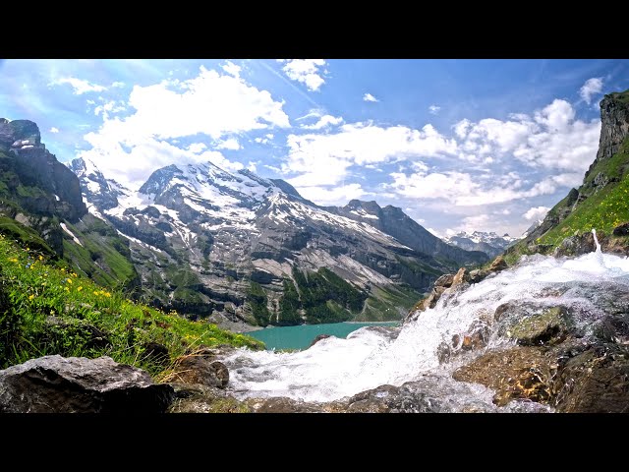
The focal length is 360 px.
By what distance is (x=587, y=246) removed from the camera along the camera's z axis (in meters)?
20.4

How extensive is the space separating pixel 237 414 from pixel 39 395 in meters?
3.24

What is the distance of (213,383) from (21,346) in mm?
4530

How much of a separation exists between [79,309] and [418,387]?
304 inches

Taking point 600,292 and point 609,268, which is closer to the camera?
point 600,292

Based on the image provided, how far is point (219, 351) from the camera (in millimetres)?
15586

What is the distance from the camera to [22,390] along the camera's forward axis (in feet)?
15.5

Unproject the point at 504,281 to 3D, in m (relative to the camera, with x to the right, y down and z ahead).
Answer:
(8.01, 1.92, 15.36)

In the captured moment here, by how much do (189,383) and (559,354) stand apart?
778cm

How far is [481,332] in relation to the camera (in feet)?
33.6

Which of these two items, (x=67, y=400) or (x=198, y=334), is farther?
(x=198, y=334)

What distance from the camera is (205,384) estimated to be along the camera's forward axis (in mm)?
9188

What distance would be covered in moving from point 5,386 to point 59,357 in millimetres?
989

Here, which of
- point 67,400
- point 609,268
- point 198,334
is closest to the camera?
point 67,400

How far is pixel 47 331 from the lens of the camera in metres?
6.70

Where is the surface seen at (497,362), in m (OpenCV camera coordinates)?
(4.09, 2.82, 8.14)

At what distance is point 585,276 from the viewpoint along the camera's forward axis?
12.7 metres

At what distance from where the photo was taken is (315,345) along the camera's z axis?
1959cm

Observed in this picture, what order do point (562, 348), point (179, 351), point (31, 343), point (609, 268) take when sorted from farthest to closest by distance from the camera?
point (609, 268), point (179, 351), point (562, 348), point (31, 343)

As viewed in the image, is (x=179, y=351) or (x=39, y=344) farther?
(x=179, y=351)

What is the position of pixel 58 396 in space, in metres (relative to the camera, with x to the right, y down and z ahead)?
(-3.43, 2.15, 4.89)

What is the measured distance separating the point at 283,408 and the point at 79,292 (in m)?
6.17

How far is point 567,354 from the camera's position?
7105 mm
